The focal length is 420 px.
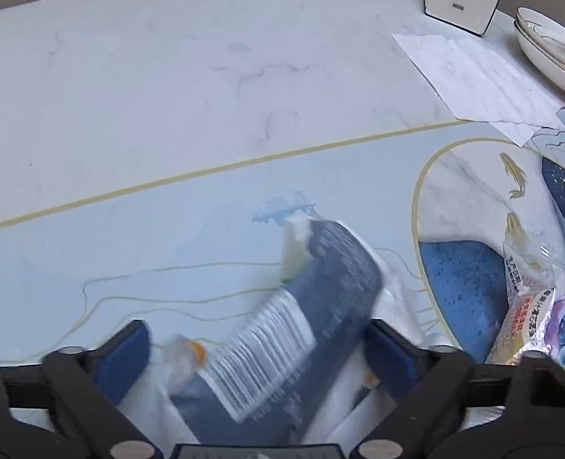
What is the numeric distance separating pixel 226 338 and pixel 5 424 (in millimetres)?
123

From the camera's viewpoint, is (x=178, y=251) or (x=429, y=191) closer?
(x=178, y=251)

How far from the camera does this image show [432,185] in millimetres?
262

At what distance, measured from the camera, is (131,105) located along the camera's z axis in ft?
0.856

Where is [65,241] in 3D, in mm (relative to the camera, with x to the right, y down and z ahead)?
(-107, 6, 189)

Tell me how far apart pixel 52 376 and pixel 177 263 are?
11.6cm

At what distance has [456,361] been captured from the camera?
0.309 ft

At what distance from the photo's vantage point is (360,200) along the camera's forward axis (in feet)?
0.791

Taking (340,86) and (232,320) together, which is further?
(340,86)

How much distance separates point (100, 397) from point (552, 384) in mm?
98

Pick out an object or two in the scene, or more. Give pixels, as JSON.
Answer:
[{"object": "barcode", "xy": [302, 330]}, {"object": "bowl", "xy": [563, 54]}]

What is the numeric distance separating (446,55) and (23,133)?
0.389 m

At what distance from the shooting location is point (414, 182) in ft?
0.853

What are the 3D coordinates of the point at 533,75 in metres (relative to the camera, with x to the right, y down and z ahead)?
(0.315, -0.189, 0.435)

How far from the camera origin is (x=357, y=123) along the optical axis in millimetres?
287

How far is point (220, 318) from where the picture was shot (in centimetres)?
18.2

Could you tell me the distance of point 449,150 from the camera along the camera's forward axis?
0.290 metres

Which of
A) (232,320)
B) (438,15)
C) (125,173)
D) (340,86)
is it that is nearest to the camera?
(232,320)
